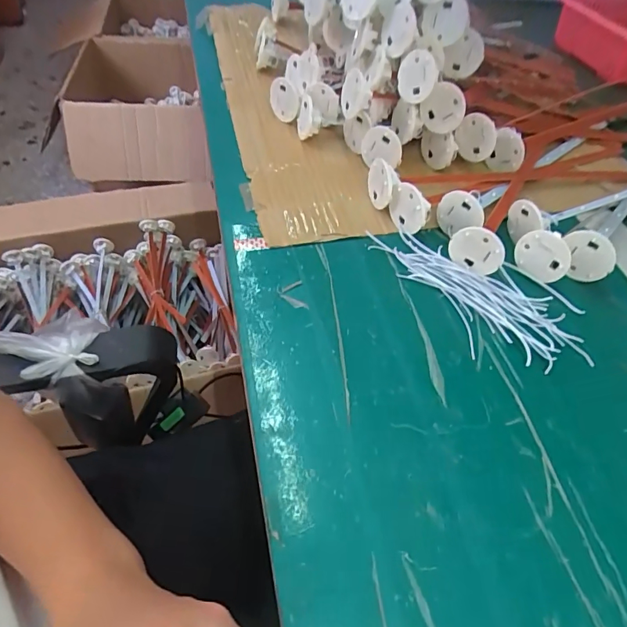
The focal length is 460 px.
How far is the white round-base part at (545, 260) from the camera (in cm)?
32.5
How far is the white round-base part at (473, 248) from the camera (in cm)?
32.6
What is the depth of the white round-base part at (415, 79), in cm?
36.9
